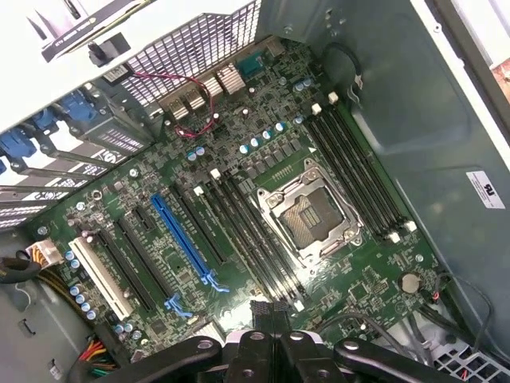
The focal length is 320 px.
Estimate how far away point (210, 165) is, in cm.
30.5
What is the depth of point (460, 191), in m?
0.238
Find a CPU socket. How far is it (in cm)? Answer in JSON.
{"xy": [308, 213], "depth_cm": 31.4}
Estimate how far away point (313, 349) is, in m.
0.093
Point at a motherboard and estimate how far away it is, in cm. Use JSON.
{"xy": [275, 207], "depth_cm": 30.6}
